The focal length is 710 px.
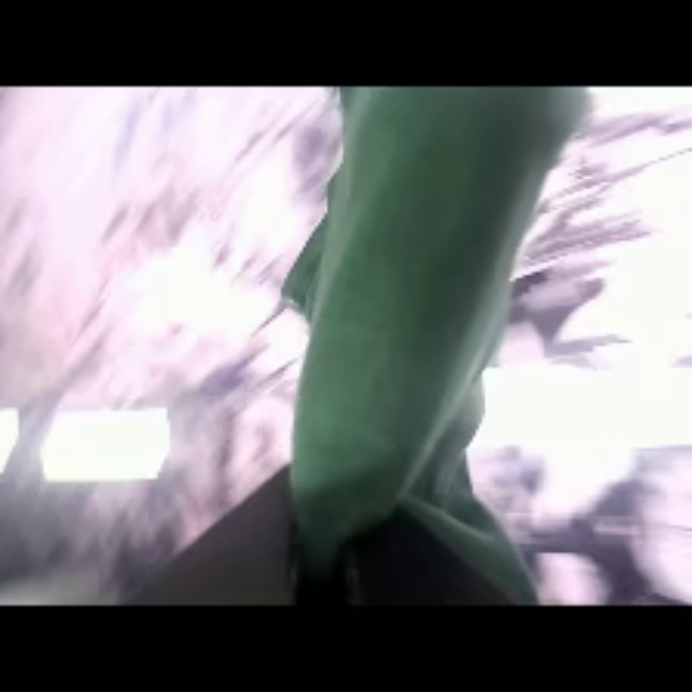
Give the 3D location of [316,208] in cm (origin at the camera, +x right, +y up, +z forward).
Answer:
(1.0, 11.1, 44.9)

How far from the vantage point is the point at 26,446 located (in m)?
0.79

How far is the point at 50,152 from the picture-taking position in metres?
0.64

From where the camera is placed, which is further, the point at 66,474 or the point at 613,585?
the point at 66,474

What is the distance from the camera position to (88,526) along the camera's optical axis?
28.69 inches

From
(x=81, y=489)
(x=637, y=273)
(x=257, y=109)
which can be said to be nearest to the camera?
(x=637, y=273)

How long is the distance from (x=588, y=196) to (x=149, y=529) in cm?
47.6

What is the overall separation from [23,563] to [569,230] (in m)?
0.75

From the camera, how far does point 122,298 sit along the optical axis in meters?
0.61

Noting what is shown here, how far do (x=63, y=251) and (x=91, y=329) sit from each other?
0.08 m

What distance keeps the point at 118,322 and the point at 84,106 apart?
0.589ft

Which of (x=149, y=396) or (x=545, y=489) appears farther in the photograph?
(x=149, y=396)

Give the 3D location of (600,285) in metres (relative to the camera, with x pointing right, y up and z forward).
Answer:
(0.141, 0.046, 0.335)

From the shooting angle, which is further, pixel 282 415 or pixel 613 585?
pixel 282 415

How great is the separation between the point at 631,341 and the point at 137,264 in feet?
1.29

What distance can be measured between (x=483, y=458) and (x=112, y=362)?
36.8cm

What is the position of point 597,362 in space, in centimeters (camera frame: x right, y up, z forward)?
(14.3, 1.0, 34.3)

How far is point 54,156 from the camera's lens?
632 millimetres

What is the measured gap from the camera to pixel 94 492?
0.70 m

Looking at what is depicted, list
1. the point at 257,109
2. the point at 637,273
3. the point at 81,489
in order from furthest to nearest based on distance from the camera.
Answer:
the point at 81,489, the point at 257,109, the point at 637,273

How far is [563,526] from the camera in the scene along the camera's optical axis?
372 mm

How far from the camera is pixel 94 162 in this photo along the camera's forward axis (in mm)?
594

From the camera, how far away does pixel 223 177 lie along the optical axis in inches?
19.73
